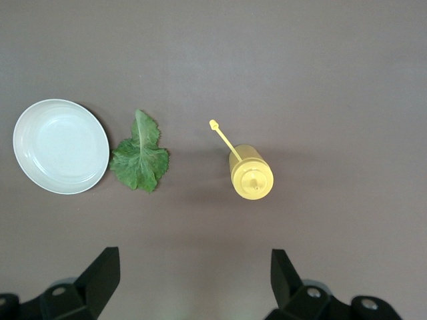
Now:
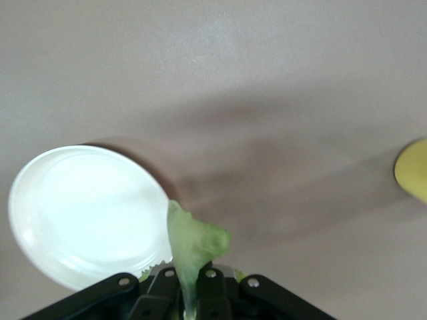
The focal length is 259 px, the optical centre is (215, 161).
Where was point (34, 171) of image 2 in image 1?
[36, 108]
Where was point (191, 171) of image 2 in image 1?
[125, 132]
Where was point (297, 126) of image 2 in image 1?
[184, 122]
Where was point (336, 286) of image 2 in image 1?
[192, 221]
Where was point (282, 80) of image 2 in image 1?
[180, 97]
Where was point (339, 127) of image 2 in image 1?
[204, 128]
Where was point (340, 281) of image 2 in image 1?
[195, 218]
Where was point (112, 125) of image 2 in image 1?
[88, 96]
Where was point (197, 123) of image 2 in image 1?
[134, 107]
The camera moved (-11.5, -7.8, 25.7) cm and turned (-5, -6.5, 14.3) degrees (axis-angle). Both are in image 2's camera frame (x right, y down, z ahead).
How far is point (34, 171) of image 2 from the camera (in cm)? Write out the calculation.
Same point in image 1: (36, 108)
Lens distortion: small
Corrected for the turn = (36, 108) rotated by (5, 6.5, -14.3) degrees = (65, 129)
Parallax in y = 129 - 171 = -42 px
Pixels from centre = 129 - 161 = -32 px
Depth = (focal length * move down - pixels from centre * move ahead) / parallax = (259 * (-7.8) - (-32) * 25.7) / (-42) = (-2020.2 - (-822.4)) / (-42) = -1197.8 / (-42) = 28.5 cm
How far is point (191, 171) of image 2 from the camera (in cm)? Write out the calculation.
Same point in image 1: (125, 132)
Lens distortion: small
Corrected for the turn = (125, 132) rotated by (5, 6.5, -14.3) degrees = (149, 130)
Parallax in x = 149 - 191 = -42 px
Pixels from centre = 149 - 215 = -66 px
Depth = (focal length * move right - pixels from centre * move ahead) / parallax = (259 * (-11.5) - (-66) * 25.7) / (-42) = (-2978.5 - (-1696.2)) / (-42) = -1282.3 / (-42) = 30.5 cm
